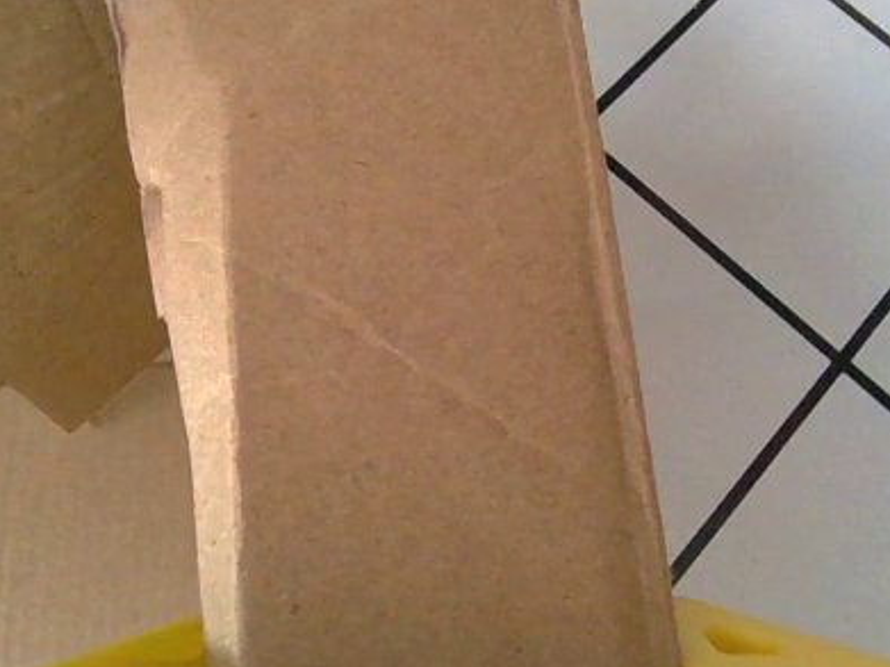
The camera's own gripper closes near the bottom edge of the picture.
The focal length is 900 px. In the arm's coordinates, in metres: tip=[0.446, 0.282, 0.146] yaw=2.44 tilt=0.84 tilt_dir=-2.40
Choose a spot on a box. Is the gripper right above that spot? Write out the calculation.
Box: pixel (390, 374)
Going straight down, the gripper lands at: (454, 648)
Error right in the picture ≈ -0.009 m
Error up in the picture ≈ 0.021 m
Picture right, in the arm's axes = (cos(yaw), sin(yaw)) = (cos(2.44), sin(2.44)) = (-0.764, 0.645)
Picture up, in the arm's axes = (-sin(yaw), cos(yaw)) = (-0.645, -0.764)
Move = error right × picture right + error up × picture up = -0.009 × (-0.764, 0.645) + 0.021 × (-0.645, -0.764) = (-0.007, -0.022) m
New position = tip + move = (0.446, 0.282) + (-0.007, -0.022) = (0.439, 0.260) m
Distance to move = √((-0.007)² + (-0.022)²) = 0.023 m
Lined up (within 0.02 m)? 0.023 ≥ 0.02, so no
